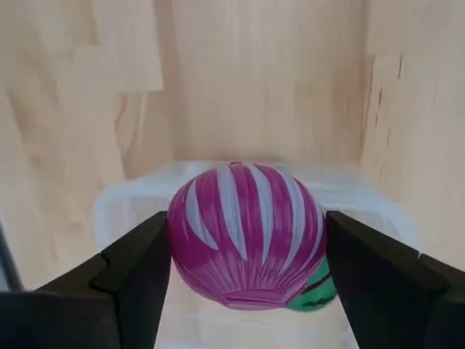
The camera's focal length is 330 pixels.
Q: i need the depth for the purple ball
A: 88 mm
Q: The purple ball, left or right of the fingertips, and how much?
A: left 5 mm
Q: you need to point at the purple ball - up or down in your camera picture?
A: up
